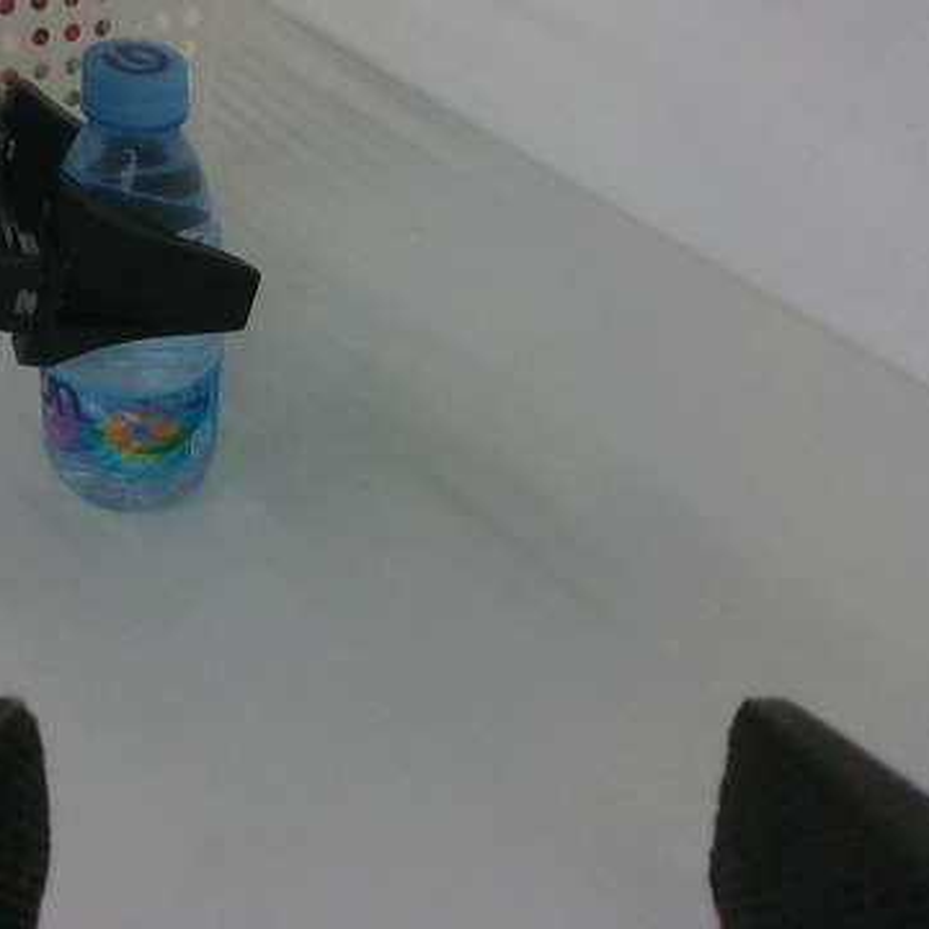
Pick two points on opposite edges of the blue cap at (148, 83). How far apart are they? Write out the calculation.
Real span ≈ 2.9 cm
Endpoints: (83, 83), (187, 83)
Span in the image = 187 − 83 = 104 px
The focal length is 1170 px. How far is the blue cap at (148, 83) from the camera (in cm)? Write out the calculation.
Depth = focal length × real span / span in the image = 1170 × 2.9 / 104 = 32.6 cm
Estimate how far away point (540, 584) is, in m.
0.449
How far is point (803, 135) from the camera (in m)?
0.577
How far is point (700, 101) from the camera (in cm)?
61.0
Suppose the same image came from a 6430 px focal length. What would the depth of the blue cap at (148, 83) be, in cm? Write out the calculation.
Depth = focal length × real span / span in the image = 6430 × 2.9 / 104 = 179.3 cm
